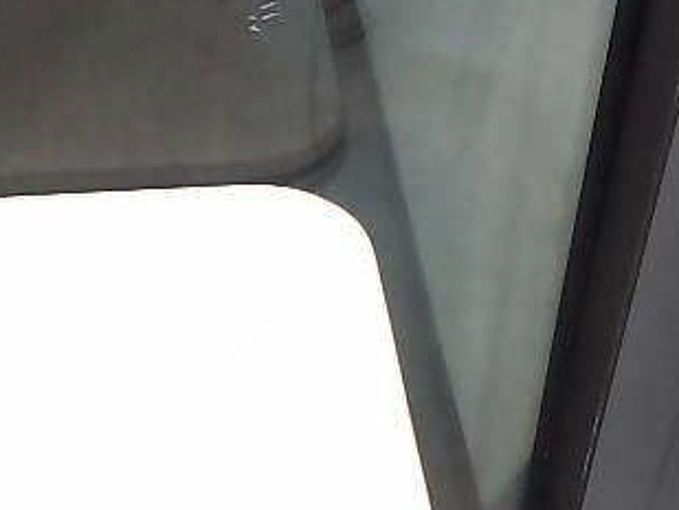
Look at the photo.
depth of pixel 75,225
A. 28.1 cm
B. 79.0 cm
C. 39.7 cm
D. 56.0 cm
C. 39.7 cm

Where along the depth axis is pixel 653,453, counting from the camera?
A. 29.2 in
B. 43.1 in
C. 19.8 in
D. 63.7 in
C. 19.8 in

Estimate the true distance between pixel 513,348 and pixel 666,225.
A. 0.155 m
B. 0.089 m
A. 0.155 m

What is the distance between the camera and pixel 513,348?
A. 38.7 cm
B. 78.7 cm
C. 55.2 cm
C. 55.2 cm

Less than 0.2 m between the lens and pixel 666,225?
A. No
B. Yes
A. No

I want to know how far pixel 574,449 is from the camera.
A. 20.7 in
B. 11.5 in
A. 20.7 in

